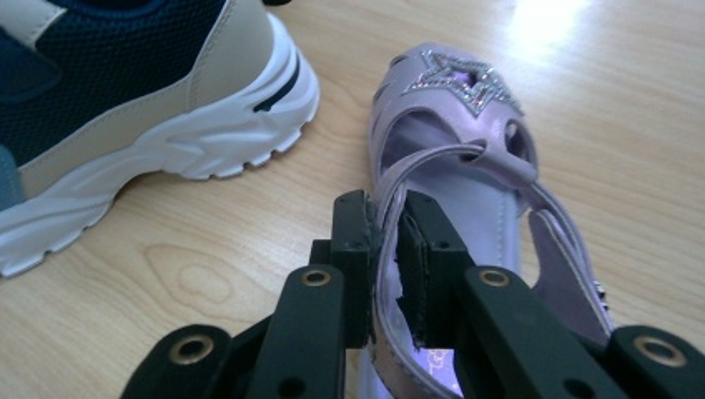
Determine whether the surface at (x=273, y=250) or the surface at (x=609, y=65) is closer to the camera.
the surface at (x=273, y=250)
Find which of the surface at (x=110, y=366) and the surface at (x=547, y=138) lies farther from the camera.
the surface at (x=547, y=138)
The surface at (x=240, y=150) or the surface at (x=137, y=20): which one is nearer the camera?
the surface at (x=137, y=20)
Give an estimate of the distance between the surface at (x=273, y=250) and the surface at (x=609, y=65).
22.8 cm
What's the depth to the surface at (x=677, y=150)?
18.5 cm
